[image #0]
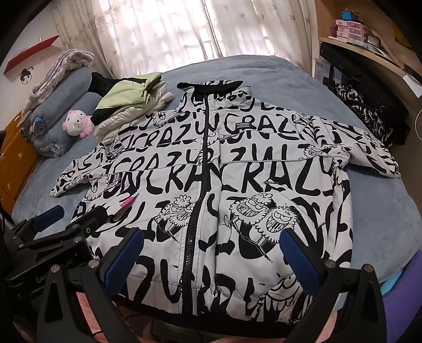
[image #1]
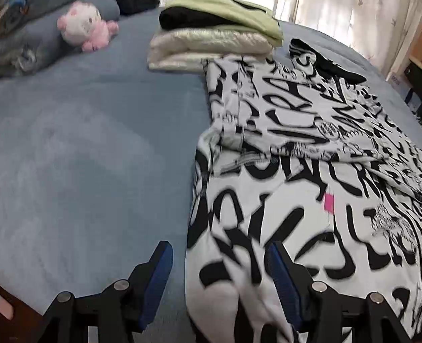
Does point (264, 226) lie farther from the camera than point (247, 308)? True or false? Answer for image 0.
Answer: True
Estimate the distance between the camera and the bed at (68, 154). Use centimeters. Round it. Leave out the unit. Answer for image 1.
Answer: 24
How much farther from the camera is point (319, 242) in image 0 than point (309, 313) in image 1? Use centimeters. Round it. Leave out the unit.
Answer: 11
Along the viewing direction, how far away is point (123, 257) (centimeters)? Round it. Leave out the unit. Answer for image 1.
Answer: 17
